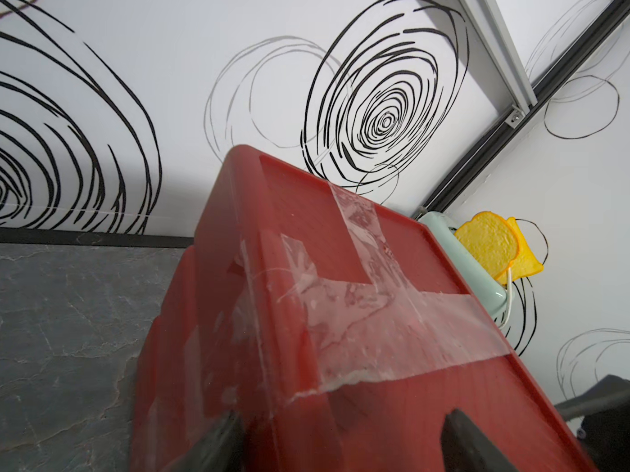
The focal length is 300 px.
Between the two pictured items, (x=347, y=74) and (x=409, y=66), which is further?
(x=409, y=66)

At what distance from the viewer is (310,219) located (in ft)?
0.550

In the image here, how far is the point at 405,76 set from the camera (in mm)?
466

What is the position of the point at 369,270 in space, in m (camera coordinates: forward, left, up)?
(0.169, -0.032, -0.019)

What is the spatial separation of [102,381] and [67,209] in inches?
7.57

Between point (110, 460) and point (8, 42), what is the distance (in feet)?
1.000

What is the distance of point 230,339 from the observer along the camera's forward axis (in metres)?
0.116

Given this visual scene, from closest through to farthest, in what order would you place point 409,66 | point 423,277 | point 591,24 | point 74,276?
point 423,277
point 74,276
point 409,66
point 591,24

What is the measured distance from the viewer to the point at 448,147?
0.661 metres

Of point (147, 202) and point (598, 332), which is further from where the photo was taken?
point (598, 332)

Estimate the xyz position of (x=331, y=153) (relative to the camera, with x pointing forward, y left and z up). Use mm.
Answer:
(509, -30, 127)

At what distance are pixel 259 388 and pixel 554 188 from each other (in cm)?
73.2

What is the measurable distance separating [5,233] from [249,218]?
0.329m

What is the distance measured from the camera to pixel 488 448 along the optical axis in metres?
0.069

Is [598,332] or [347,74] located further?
[598,332]

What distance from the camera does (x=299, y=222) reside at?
159 millimetres

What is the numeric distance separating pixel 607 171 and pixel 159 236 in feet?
2.567

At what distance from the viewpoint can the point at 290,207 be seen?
165 mm

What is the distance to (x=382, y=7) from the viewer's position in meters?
0.372

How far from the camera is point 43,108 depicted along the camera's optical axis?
0.964 feet

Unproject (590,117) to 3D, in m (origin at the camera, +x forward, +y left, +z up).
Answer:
(0.559, -0.544, 0.219)

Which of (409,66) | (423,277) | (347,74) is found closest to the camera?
(423,277)

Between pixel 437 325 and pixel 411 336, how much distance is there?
0.032 m
